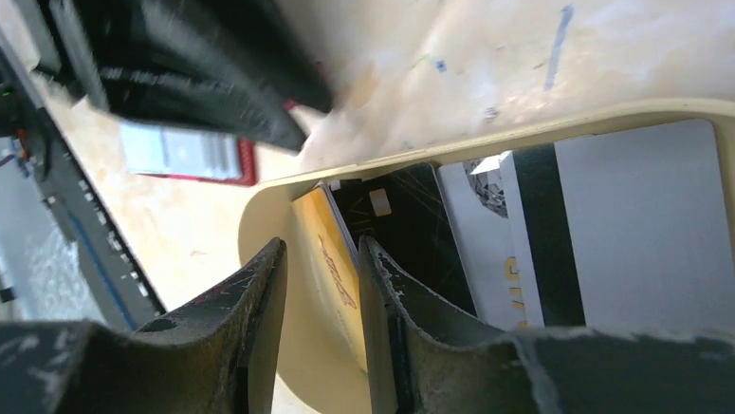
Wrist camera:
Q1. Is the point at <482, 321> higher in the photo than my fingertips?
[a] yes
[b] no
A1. [b] no

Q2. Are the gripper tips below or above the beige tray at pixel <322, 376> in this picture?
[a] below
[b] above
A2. [b] above

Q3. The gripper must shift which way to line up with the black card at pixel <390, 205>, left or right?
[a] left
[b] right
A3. [b] right

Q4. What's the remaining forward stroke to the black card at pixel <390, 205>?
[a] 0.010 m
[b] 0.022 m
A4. [b] 0.022 m

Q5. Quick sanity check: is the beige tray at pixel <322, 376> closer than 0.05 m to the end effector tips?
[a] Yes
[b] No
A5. [b] No

